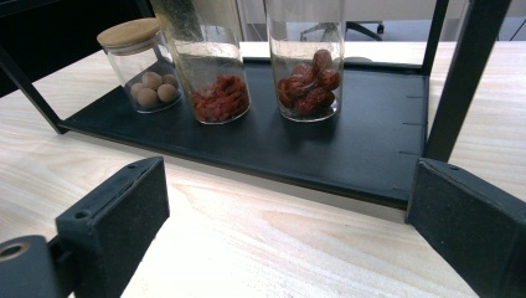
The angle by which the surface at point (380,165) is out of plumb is 89 degrees.
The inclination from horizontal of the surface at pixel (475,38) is 84 degrees.
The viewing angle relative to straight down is 51 degrees.
